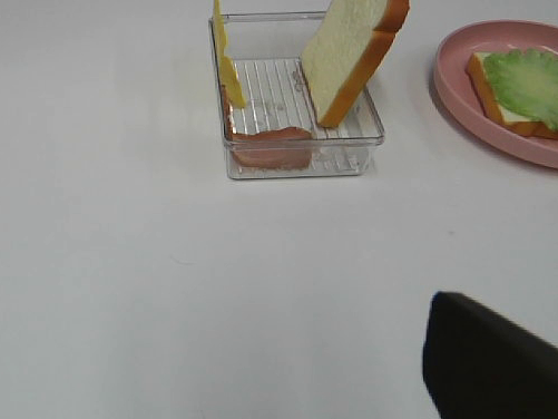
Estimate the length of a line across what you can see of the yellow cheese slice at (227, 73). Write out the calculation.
True span ≈ 9.2 cm
Endpoints: (212, 14), (237, 107)
Span in pixels = sqrt((237 - 212)^2 + (107 - 14)^2) = 96 px
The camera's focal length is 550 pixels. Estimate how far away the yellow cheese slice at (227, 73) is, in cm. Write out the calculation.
Depth = focal length * true span / span in pixels = 550 * 9.2 / 96 = 52.7 cm
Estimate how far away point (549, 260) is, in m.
0.429
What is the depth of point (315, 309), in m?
0.396
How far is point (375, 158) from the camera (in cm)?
49.8
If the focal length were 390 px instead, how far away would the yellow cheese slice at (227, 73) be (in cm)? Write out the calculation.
Depth = focal length * true span / span in pixels = 390 * 9.2 / 96 = 37.4 cm
